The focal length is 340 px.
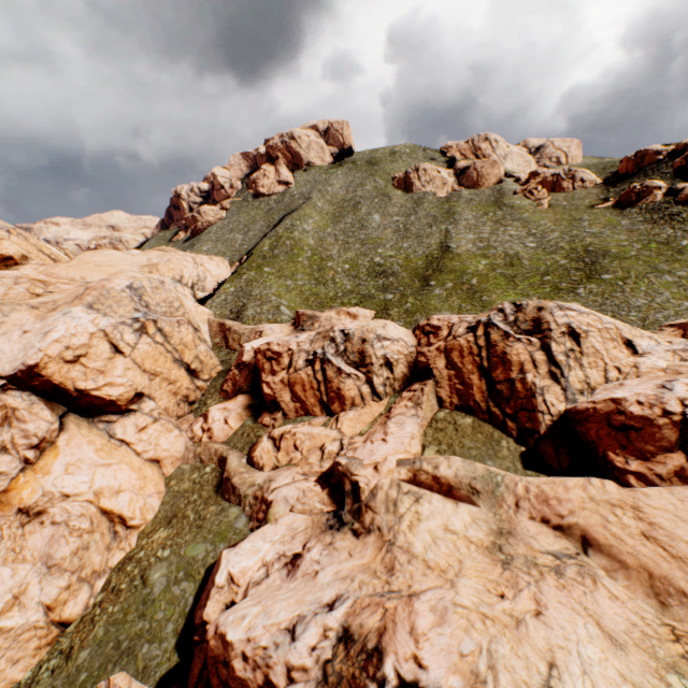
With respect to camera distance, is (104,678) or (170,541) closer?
(104,678)

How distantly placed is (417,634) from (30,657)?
24.9m

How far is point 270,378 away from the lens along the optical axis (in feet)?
120

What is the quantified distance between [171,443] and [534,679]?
107ft

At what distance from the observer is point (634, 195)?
55.0 m

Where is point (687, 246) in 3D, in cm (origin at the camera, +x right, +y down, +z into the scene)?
(4203, -1190, 4209)

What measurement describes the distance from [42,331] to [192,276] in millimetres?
28310

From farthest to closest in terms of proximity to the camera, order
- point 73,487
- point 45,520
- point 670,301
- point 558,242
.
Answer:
point 558,242 → point 670,301 → point 73,487 → point 45,520

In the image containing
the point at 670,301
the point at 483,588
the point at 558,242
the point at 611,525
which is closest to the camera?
the point at 483,588

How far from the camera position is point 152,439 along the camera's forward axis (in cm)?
3353

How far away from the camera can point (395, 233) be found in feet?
224

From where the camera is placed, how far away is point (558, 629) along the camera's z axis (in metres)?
12.5

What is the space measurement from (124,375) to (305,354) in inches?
690

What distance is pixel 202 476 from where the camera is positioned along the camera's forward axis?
103ft

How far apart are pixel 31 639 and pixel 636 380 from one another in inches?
1747

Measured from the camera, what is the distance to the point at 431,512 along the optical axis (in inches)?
841

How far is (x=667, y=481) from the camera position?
1939 centimetres

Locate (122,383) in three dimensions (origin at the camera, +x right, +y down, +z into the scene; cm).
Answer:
(-2113, 374, 3275)

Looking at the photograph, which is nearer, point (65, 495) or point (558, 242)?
point (65, 495)

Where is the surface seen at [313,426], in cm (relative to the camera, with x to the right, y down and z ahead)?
(-295, 791, 3309)

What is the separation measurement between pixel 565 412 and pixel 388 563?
17.0 m

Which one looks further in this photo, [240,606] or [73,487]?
[73,487]

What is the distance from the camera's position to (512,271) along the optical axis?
160 ft
